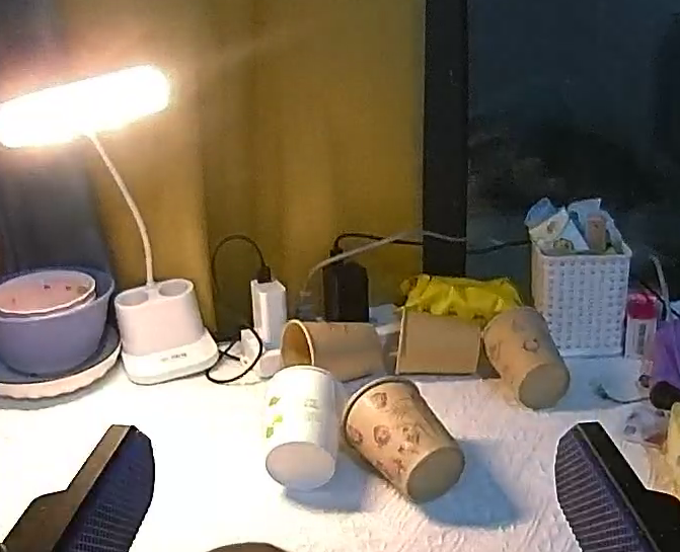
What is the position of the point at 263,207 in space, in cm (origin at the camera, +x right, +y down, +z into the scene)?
(-8.4, -7.6, 68.2)

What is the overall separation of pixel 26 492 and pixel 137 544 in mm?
118

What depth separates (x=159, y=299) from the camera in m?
0.65

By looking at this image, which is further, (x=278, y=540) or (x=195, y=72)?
(x=195, y=72)

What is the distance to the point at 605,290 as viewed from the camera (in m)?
0.61

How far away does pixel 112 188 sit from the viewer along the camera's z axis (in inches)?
24.92

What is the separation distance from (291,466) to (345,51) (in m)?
0.40

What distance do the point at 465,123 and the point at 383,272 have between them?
204 mm

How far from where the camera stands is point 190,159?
0.62 metres

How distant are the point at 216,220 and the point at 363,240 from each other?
162 millimetres

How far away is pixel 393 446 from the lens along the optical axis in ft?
1.43

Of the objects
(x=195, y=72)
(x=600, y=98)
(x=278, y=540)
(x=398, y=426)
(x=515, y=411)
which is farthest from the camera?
(x=600, y=98)

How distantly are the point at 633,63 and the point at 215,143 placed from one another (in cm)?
57.0

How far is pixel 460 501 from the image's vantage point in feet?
1.43

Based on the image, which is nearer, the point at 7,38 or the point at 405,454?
the point at 405,454

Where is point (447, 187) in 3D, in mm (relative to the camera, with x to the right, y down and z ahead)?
(125, -103, 720)

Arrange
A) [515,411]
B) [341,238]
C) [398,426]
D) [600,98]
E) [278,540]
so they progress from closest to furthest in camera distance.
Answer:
1. [278,540]
2. [398,426]
3. [515,411]
4. [341,238]
5. [600,98]

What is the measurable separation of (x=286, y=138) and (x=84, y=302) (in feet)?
0.89

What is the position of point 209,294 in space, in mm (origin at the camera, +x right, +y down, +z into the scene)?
(-148, 21, 697)

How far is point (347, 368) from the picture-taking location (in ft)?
1.92

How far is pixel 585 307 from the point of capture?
2.015 feet

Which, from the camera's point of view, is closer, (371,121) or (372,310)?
(371,121)

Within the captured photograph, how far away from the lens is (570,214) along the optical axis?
24.98 inches
